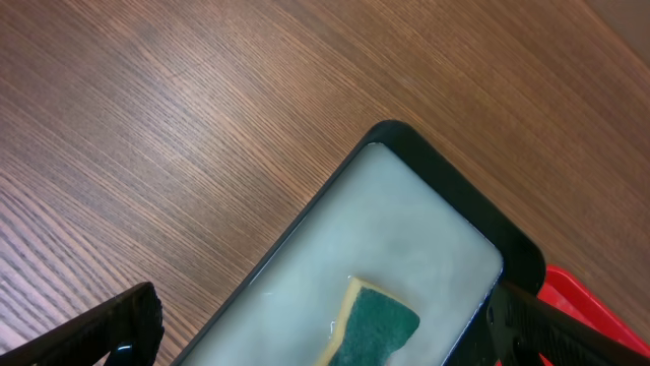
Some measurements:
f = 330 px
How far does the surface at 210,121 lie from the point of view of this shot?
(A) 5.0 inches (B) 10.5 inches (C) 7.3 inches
B
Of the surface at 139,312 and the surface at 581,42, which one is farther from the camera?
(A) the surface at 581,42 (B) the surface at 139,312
A
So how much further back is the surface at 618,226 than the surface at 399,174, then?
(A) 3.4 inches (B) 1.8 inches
B
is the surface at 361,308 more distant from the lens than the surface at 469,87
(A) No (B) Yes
A
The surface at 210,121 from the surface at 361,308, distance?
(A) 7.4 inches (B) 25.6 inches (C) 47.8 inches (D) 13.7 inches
A
